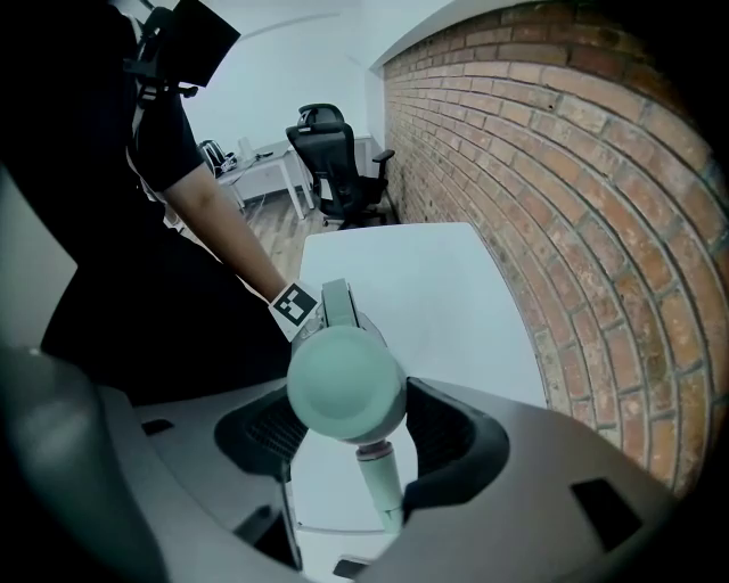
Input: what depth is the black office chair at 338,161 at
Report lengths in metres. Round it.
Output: 0.92 m.
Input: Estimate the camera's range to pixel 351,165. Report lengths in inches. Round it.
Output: 37 in.
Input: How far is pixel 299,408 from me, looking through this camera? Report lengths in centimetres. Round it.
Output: 6 cm.
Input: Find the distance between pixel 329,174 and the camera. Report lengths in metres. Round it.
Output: 1.03 m.
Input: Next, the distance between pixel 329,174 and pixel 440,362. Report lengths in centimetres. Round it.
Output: 124 cm.
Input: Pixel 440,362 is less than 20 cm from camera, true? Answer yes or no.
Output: No.
